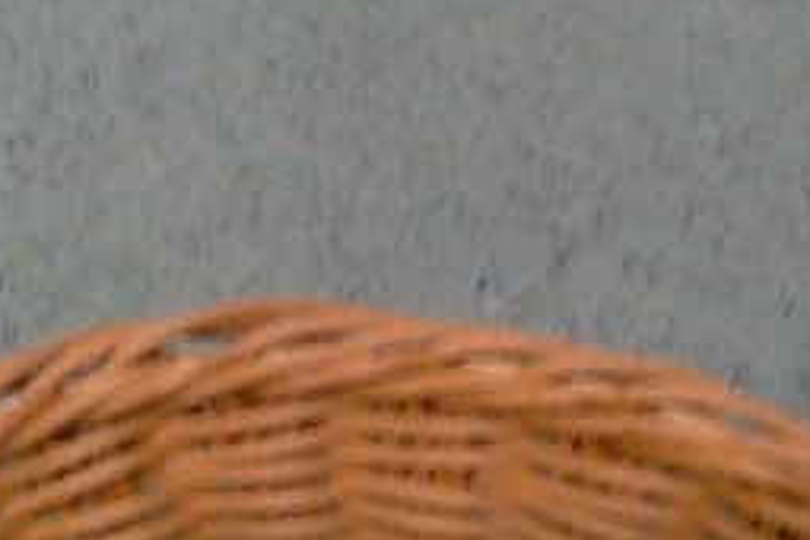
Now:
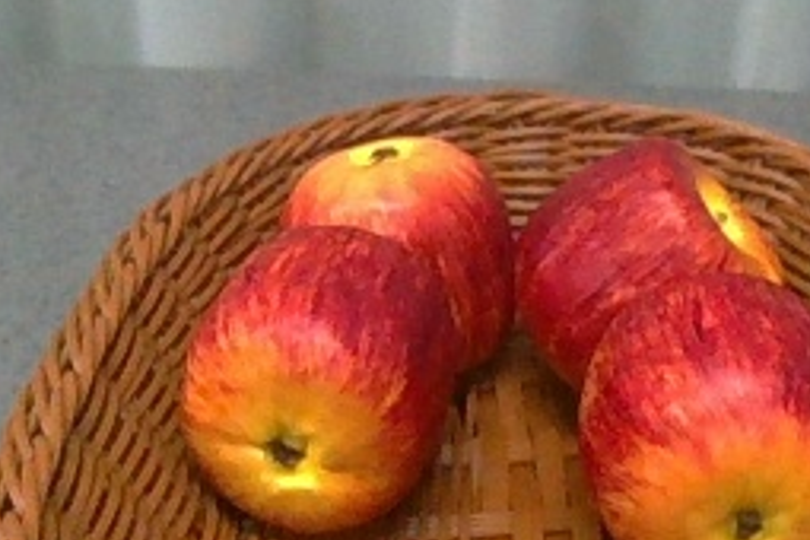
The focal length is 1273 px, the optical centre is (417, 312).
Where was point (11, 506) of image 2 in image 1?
out of view
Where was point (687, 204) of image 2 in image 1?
out of view
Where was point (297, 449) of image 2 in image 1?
out of view
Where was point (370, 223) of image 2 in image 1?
out of view
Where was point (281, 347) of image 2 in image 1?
out of view
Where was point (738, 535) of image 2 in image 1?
out of view
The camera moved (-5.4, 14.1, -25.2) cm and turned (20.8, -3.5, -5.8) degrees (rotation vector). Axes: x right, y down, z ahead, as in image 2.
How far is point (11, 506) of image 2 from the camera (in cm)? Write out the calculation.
Same point in image 1: out of view, so can't triangulate
Estimated depth ≈ 24.7 cm
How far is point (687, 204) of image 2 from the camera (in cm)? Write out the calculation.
Same point in image 1: out of view, so can't triangulate
Estimated depth ≈ 31.5 cm
